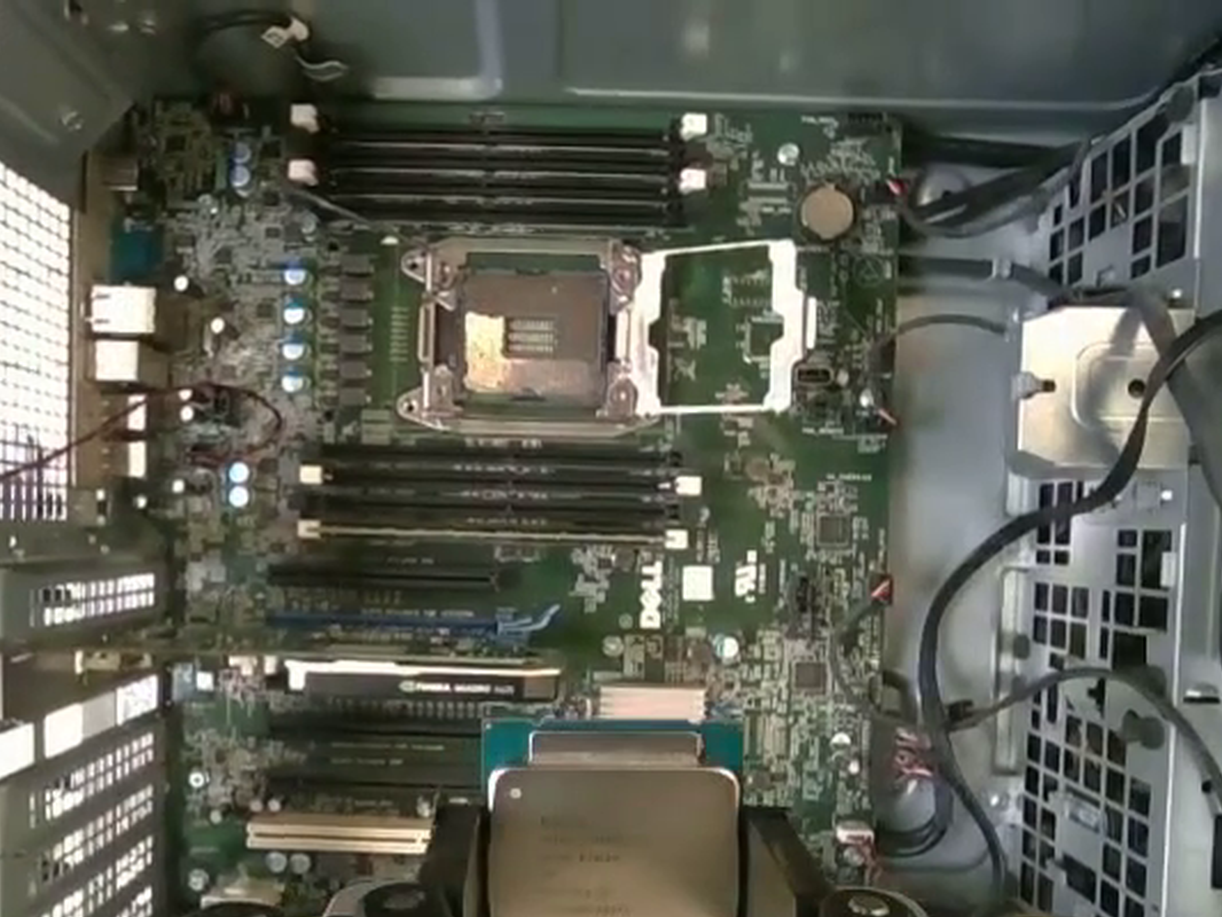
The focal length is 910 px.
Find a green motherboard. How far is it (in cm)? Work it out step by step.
Pixel: (452, 491)
Edges: (175, 507), (886, 513)
Apparent size = √((886 − 175)² + (513 − 507)²) = 711 px
Real size ≈ 28.2 cm
Depth = focal length × real size ÷ apparent size = 910 × 28.2 ÷ 711 = 36.1 cm
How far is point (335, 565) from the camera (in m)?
0.357
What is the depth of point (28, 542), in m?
0.294
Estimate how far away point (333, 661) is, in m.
0.291
